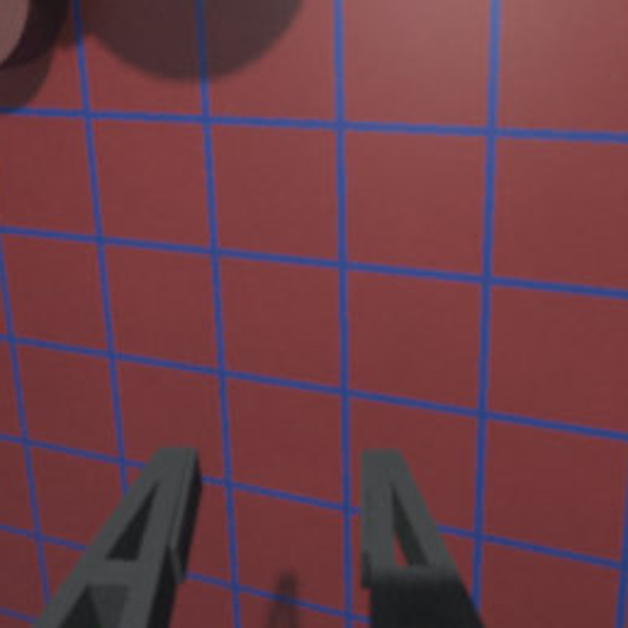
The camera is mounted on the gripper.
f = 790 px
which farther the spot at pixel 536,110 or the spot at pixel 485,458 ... the spot at pixel 485,458
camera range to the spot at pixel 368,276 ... 9 inches
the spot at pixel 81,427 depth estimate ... 12 inches
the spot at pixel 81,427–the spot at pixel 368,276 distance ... 5 inches
